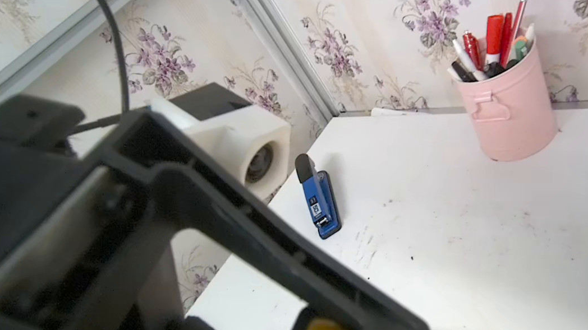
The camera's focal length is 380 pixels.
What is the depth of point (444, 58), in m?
0.581
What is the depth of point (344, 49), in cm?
69.0
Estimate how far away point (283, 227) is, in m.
0.076
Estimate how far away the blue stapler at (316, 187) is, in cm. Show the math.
Real size ≈ 13.8 cm
Opposite edges: (306, 154), (331, 234)
Apparent size = sqrt((331 - 306)^2 + (234 - 154)^2) = 84 px
Depth = focal length * real size / apparent size = 380 * 13.8 / 84 = 62.4 cm
